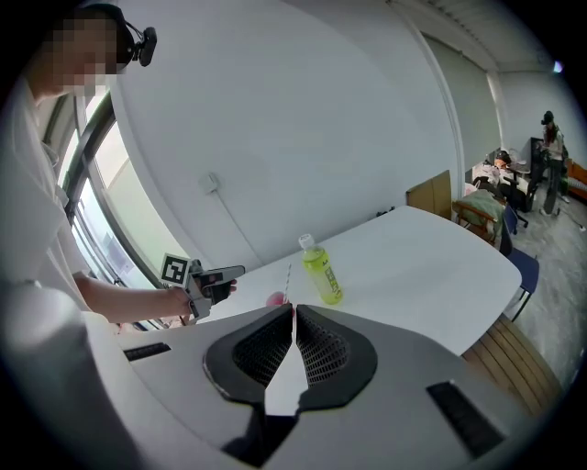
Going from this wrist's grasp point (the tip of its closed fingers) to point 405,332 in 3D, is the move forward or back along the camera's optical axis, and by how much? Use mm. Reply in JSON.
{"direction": "back", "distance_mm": 55}

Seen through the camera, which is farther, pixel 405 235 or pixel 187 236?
pixel 187 236

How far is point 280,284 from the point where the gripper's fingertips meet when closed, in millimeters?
464

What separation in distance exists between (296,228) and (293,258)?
17.2 cm

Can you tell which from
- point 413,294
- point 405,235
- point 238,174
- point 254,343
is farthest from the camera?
point 238,174

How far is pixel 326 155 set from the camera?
619 mm

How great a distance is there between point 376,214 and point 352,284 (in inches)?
22.51

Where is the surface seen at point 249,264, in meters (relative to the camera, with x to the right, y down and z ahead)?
(-0.273, 0.159, 0.786)

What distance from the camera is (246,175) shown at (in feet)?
1.99

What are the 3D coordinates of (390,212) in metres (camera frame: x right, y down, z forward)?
(0.462, -0.125, 0.607)

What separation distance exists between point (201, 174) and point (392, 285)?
0.88 metres

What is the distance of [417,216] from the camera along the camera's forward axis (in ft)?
1.58

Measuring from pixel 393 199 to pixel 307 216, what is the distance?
0.56 m

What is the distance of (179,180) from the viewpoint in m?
0.55

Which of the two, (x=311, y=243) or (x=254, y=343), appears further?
(x=311, y=243)

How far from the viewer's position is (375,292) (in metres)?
0.34

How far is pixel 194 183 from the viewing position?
572mm

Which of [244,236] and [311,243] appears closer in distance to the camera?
[311,243]

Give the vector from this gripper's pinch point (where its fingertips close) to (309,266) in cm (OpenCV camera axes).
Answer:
(3.6, 1.2, 20.4)

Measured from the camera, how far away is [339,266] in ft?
1.58

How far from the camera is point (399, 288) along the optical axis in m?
0.31

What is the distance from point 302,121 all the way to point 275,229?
1.814 ft

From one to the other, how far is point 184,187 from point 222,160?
24.3 cm

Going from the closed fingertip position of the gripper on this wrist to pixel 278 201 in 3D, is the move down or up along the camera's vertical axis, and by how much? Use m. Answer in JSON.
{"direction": "up", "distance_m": 0.233}

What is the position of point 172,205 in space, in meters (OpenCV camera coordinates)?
(-0.656, -0.173, 0.585)

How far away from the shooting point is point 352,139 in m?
0.60

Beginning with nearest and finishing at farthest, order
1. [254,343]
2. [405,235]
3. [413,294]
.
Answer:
[254,343]
[413,294]
[405,235]
